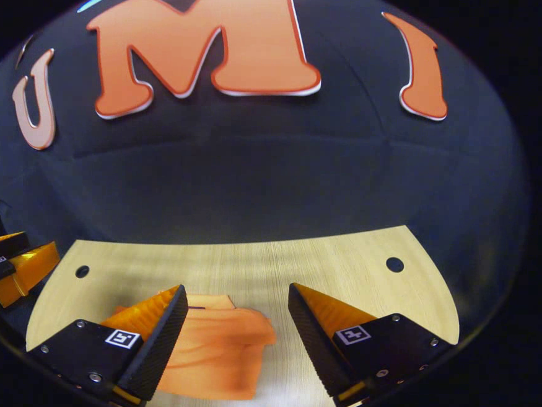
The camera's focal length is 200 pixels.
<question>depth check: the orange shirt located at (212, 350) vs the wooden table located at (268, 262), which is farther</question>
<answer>Probably the wooden table.</answer>
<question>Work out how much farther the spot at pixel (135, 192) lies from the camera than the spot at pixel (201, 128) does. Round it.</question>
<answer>Depth difference is 2 inches.</answer>
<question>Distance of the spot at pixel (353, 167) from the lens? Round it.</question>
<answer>15 inches or so.</answer>
